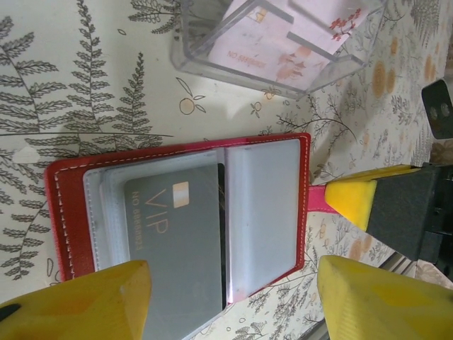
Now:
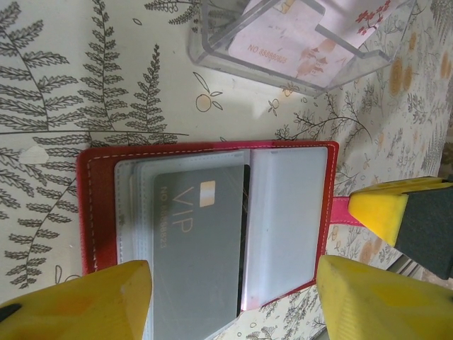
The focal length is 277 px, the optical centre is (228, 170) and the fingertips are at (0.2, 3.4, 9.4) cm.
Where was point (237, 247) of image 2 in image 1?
[217, 244]
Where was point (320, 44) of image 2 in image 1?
[296, 49]
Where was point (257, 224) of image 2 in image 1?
[237, 220]
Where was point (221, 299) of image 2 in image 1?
[205, 294]
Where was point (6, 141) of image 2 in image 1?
[0, 142]
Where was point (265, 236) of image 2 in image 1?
[246, 231]
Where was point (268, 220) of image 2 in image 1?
[247, 215]
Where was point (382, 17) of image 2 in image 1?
[354, 24]
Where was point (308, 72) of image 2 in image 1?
[288, 76]
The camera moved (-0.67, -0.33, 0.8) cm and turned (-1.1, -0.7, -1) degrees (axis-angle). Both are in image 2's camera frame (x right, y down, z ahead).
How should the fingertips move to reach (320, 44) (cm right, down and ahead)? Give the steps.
Same point in image 1: (296, 49)
Lens distortion: small
Corrected for the turn = (296, 49) rotated by (1.1, 0.7, 1) degrees = (302, 43)
Disparity in x = 302 − 320 = -18 px
Pixels from centre = 302 − 228 = 74 px
Depth = (focal length × move right − pixels from centre × move ahead) / disparity = (277 × (-0.67) − 74 × 0.8) / (-18) = (-185.59 − 59.2) / (-18) = -244.79 / (-18) = 13.6 cm
Right of the camera = (x − centre x) × depth / focal length = (320 − 228) × 13.6 / 277 = 4.5 cm
Down from the camera = (y − centre y) × depth / focal length = (44 − 170) × 13.6 / 277 = -6.2 cm
From the fingertips = (right, down, depth) − fingertips = (4.5, -6.2, 13.6) − (0.2, 3.4, 9.4) = (4.3, -9.6, 4.2) cm
Between the fingers? no
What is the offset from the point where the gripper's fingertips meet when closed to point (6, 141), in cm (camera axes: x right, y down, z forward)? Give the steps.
Same point in image 1: (0, 142)
Lens distortion: small
Corrected for the turn = (0, 142) rotated by (1.1, 0.7, 1) degrees = (6, 133)
Disparity in y = 133 − 141 = -8 px, too small to triangulate
Depth ≈ 7.9 cm
Right of the camera = (x − centre x) × depth / focal length = (6 − 228) × 7.9 / 277 = -6.3 cm
Down from the camera = (y − centre y) × depth / focal length = (141 − 170) × 7.9 / 277 = -0.8 cm
From the fingertips = (right, down, depth) − fingertips = (-6.3, -0.8, 7.9) − (0.2, 3.4, 9.4) = (-6.5, -4.2, -1.5) cm
Between the fingers? no
